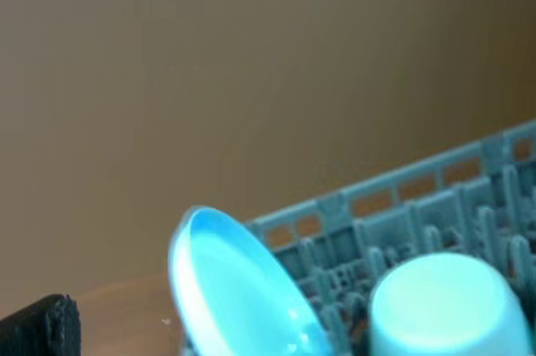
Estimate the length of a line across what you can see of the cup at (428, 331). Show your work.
Actual size: about 10.5 cm
Endpoints: (370, 331), (527, 331)
Apparent size = 527 - 370 = 157 px
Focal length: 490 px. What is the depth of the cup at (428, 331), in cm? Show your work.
Depth = focal length * actual size / apparent size = 490 * 10.5 / 157 = 32.8 cm
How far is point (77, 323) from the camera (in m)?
0.10
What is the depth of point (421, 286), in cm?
35.2
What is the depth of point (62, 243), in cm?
66.0
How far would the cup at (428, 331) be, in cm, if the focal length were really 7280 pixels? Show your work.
Depth = focal length * actual size / apparent size = 7280 * 10.5 / 157 = 486.9 cm
